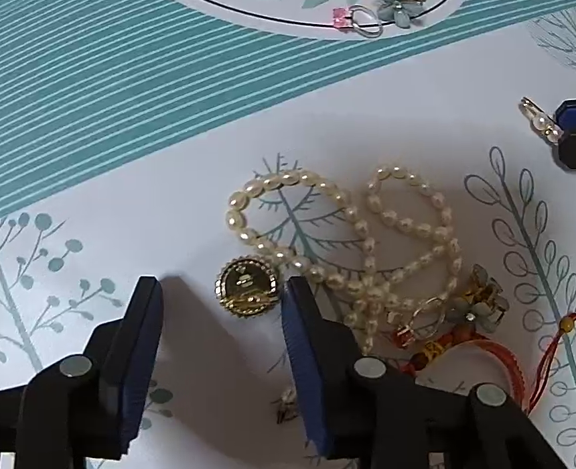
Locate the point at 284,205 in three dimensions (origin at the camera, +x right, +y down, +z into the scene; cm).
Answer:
(-0.1, -1.0, 13.9)

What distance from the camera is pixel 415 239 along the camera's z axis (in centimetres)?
14.3

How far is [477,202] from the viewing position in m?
0.15

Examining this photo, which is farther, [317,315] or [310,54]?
[310,54]

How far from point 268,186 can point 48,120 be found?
88mm

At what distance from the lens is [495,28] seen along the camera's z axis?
0.17 meters

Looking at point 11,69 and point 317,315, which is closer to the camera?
point 317,315

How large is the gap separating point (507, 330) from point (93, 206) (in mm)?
161

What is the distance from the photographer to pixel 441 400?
80mm

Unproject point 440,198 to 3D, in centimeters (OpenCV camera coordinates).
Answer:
(5.7, -1.2, 14.6)

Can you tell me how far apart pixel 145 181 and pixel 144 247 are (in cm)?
2.3

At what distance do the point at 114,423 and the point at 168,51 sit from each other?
0.437 ft

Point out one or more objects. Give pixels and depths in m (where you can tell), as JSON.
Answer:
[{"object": "pink stone", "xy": [360, 21], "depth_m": 0.159}, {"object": "gold round brooch", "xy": [247, 288], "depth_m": 0.131}, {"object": "pearl necklace", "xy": [353, 228]}, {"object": "red cord bracelet", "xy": [473, 349]}, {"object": "pin", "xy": [537, 117], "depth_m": 0.158}, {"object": "pale blue flower clip", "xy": [400, 0], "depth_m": 0.151}]

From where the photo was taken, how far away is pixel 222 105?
0.469 ft

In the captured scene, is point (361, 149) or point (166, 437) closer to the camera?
point (166, 437)

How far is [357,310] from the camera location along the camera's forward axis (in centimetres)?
13.5

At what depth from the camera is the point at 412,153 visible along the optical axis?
149mm

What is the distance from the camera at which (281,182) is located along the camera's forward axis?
13.8cm
